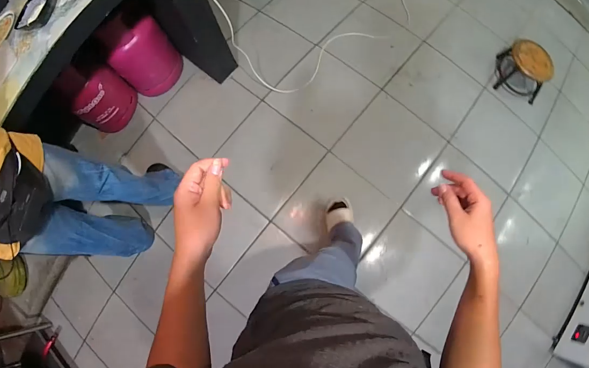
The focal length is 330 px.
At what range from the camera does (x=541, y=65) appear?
121.0cm

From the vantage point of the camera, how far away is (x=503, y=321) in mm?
1292

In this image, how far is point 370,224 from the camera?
1.430 m

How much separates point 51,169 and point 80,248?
409mm

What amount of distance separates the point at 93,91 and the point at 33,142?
636 millimetres

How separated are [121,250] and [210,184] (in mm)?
1198

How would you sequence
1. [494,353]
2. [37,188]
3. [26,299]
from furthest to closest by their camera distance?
[26,299] > [37,188] > [494,353]

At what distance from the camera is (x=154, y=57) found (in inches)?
53.88

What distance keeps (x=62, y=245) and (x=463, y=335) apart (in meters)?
1.168

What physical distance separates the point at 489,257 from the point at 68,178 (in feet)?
3.556

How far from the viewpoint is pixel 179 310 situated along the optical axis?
0.362m

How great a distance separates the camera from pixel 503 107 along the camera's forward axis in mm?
1463

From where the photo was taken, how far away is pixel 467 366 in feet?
1.145

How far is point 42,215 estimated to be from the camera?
769 millimetres

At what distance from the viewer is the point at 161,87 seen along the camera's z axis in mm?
1563

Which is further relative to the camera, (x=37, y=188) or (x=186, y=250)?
(x=37, y=188)

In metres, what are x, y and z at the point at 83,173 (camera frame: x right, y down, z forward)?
(-0.697, -0.041, 0.930)

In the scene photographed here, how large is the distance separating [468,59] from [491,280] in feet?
5.171

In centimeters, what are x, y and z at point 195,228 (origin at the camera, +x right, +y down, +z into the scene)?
(-11.7, 5.1, 37.7)

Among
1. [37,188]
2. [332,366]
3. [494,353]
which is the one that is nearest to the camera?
[332,366]

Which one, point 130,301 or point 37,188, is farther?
point 130,301

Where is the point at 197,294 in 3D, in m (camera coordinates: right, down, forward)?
(-0.121, 0.134, 0.378)
